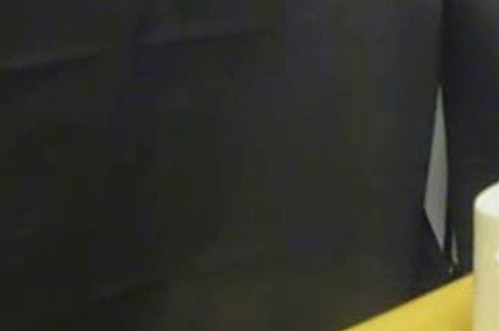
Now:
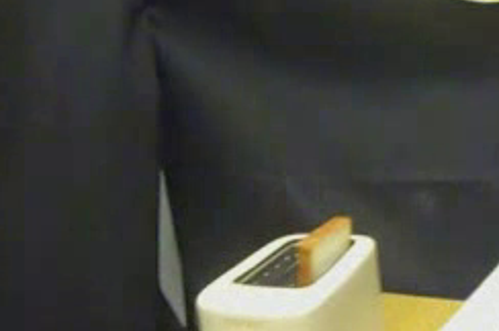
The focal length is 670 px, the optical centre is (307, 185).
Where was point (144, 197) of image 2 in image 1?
[418, 111]
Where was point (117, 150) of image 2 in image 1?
[397, 62]
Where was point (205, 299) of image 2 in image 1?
[483, 204]
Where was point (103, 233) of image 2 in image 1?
[374, 148]
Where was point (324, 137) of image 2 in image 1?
out of view
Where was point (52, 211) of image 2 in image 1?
[323, 119]
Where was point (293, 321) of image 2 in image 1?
out of view
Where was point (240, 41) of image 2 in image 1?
out of view
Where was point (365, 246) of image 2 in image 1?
out of view
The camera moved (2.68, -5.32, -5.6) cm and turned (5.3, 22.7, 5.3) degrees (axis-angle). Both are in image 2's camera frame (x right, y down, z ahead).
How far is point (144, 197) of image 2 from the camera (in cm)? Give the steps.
In image 1: (418, 111)
Lens distortion: too large to triangulate
Depth by eye ≈ 113.7 cm
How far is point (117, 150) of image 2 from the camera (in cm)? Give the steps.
In image 1: (397, 62)
Lens distortion: too large to triangulate
Depth by eye ≈ 108.0 cm
